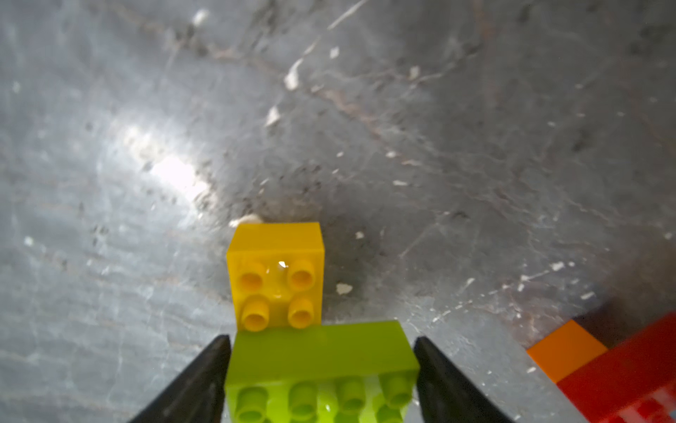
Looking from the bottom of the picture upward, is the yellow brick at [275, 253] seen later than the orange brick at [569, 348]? yes
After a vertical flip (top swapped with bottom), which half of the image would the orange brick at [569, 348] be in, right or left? right
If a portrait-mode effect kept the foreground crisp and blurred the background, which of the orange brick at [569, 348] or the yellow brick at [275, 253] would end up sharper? the yellow brick
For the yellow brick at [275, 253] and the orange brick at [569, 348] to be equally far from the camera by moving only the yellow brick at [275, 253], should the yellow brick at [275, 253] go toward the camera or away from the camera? away from the camera
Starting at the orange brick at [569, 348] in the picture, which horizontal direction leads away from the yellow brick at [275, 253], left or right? right
